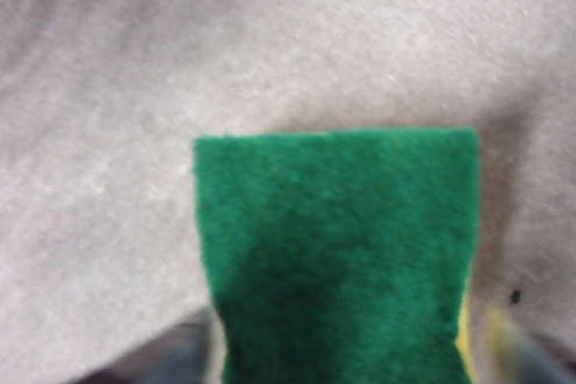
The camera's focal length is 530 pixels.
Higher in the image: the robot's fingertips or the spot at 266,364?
The robot's fingertips
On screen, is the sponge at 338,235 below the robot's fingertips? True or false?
False
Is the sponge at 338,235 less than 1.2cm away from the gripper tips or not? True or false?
False
